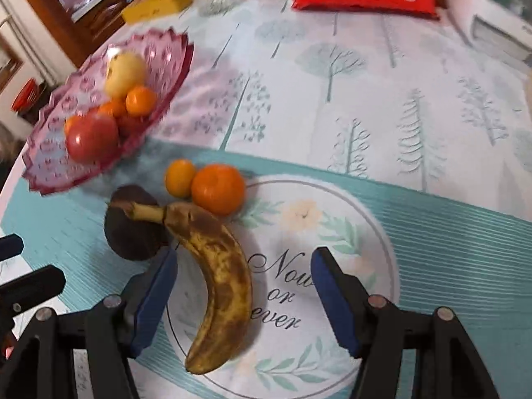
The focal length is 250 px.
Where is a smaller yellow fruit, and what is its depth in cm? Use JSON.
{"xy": [179, 174], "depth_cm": 22.7}
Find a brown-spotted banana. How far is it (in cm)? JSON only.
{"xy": [218, 255], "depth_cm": 17.8}
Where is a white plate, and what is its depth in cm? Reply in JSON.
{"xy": [292, 361], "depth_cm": 15.9}
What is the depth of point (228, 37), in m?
0.37
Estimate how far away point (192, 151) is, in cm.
27.0
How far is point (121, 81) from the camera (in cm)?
28.2
